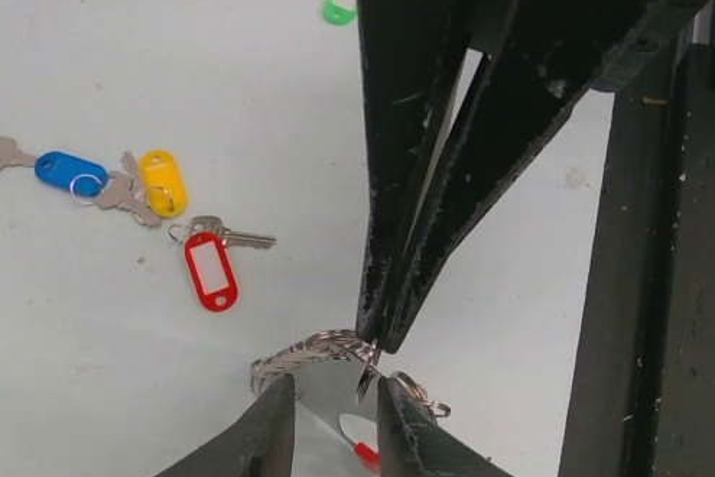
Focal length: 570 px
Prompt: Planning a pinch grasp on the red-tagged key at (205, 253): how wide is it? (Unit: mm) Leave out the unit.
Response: 22

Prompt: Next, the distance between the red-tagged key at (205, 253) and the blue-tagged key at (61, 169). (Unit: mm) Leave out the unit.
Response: 110

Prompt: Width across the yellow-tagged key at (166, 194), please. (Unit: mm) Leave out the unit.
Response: 21

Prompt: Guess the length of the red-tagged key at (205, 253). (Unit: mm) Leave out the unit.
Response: 47

